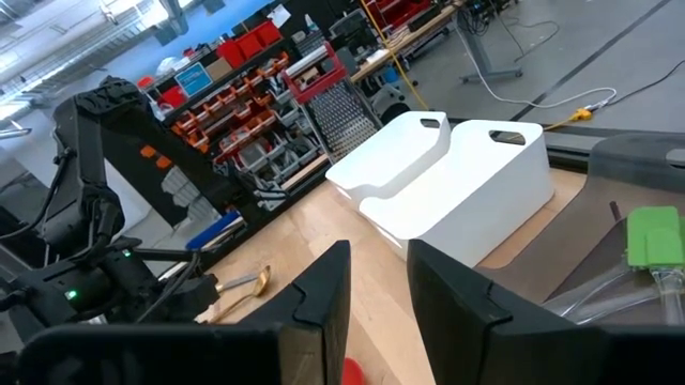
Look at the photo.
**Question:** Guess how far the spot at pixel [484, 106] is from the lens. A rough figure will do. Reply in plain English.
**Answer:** Measured from the camera, the spot at pixel [484, 106] is 9 feet away.

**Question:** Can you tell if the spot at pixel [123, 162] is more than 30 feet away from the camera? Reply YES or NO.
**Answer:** NO

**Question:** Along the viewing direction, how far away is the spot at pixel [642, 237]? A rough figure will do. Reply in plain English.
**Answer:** From the lens, the spot at pixel [642, 237] is about 1 foot away.

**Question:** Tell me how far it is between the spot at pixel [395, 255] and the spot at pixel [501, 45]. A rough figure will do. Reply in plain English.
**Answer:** The spot at pixel [395, 255] and the spot at pixel [501, 45] are 12 feet apart.

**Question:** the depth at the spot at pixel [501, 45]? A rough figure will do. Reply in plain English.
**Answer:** Along the camera's viewing axis, the spot at pixel [501, 45] is 12 feet out.

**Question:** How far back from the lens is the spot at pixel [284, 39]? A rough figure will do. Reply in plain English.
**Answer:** The distance between the lens and the spot at pixel [284, 39] is 8 feet.

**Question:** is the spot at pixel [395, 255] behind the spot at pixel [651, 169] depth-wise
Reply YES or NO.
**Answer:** YES

